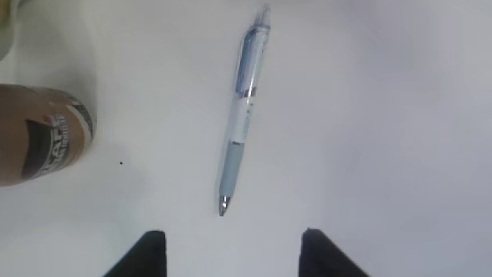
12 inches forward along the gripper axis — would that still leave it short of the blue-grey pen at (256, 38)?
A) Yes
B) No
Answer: B
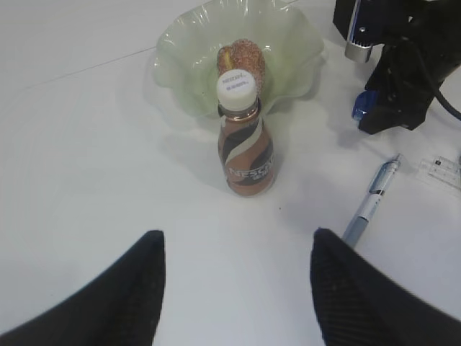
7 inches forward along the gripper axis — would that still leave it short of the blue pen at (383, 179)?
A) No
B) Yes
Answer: B
